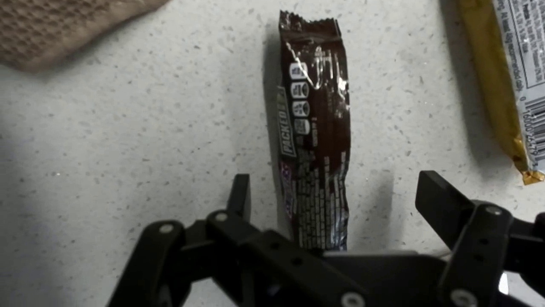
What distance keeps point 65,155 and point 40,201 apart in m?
0.039

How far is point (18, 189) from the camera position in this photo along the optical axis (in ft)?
0.637

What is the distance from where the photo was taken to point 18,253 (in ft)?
0.691

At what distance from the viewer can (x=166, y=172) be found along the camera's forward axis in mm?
188

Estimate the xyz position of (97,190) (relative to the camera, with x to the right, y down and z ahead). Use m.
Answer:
(-0.111, 0.025, 0.193)

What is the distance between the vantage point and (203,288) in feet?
0.715

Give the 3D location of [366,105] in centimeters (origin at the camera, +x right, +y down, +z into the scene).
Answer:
(5.0, -2.5, 17.1)

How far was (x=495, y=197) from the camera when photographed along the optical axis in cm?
18.7

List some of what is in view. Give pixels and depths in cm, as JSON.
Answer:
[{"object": "brown bar", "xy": [315, 132], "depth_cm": 14.6}]

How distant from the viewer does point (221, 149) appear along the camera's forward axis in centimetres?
18.2

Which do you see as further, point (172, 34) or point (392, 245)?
point (392, 245)

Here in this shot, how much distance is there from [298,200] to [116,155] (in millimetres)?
111

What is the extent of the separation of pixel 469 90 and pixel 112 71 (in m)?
0.193

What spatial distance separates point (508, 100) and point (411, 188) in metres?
0.067

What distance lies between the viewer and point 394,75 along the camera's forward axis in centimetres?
16.5

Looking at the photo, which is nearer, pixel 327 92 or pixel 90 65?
pixel 327 92

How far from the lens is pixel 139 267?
0.087 m
